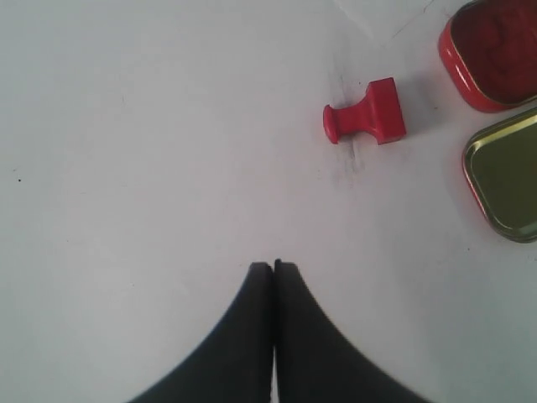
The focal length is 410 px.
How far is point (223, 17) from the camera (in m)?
0.322
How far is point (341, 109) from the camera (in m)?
0.297
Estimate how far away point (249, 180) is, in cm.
29.6
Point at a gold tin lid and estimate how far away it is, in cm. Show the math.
Location: (500, 154)
Edges: (500, 122), (500, 233)
Apparent size = 233 - 122 = 111 px
True size: about 8.1 cm
Distance = focal length * true size / apparent size = 410 * 8.1 / 111 = 29.9 cm
